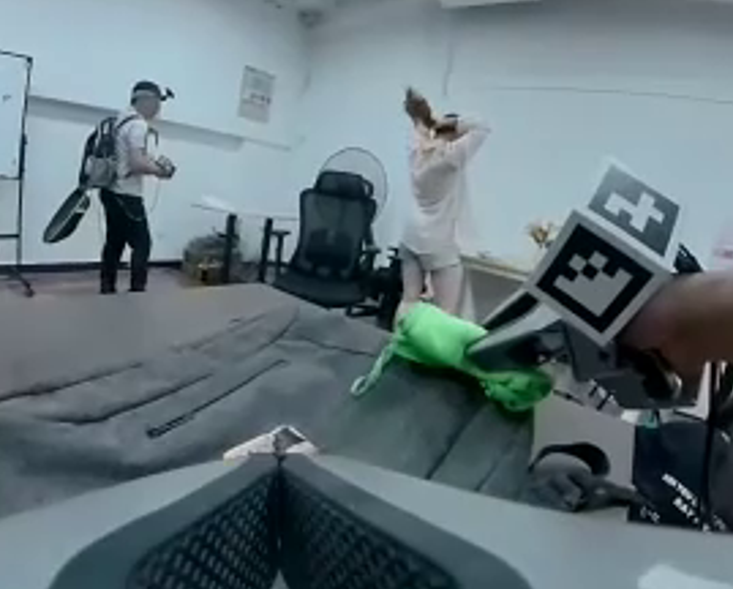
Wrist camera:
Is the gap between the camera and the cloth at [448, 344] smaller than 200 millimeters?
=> no
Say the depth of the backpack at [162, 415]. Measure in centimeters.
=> 29.6 centimeters
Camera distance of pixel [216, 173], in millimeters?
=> 3742 millimeters
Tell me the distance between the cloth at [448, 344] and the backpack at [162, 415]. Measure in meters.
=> 0.254 meters
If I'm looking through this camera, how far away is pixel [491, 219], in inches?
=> 134.0 inches
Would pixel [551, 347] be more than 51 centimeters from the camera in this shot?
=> no
